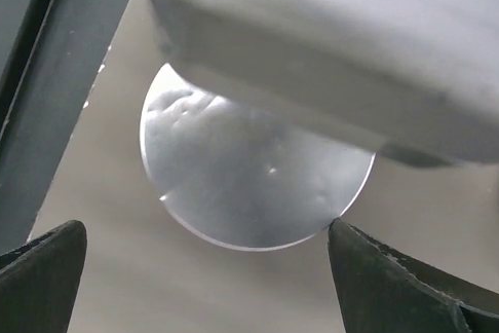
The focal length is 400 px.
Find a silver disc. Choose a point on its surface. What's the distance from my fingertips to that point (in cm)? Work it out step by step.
Where the fingertips would meet: pixel (205, 231), depth ≈ 14.9 cm
Silver disc: pixel (253, 183), depth ≈ 14.1 cm
Forward = object depth - fingertip depth = 14.1 - 14.9 = -0.8 cm
Right of the fingertips ≈ 1.7 cm
Down from the fingertips ≈ -1.8 cm
Total distance = √(forward² + right² + down²) = √((-0.8)² + 1.7² + (-1.8)²) = 2.6 cm
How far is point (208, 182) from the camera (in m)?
0.141
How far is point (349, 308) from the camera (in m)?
0.125
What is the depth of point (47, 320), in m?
0.115
